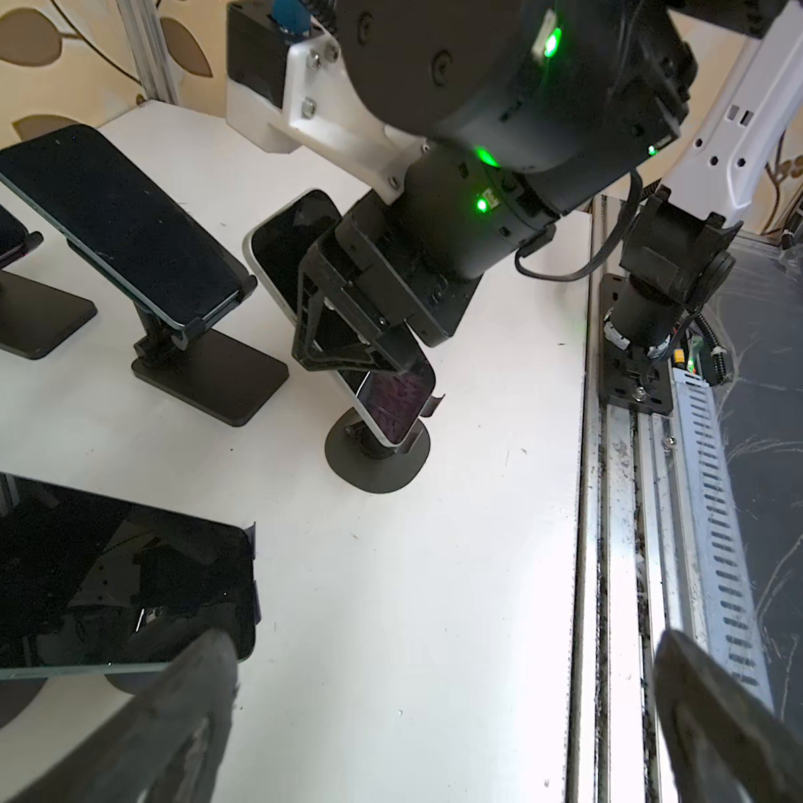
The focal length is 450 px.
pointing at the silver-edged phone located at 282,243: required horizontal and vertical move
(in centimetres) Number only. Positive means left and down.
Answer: (+8.7, -5.0)
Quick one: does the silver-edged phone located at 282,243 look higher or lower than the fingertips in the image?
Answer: higher
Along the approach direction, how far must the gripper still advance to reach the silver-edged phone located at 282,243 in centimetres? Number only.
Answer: 19.3
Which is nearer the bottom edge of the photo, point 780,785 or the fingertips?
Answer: point 780,785
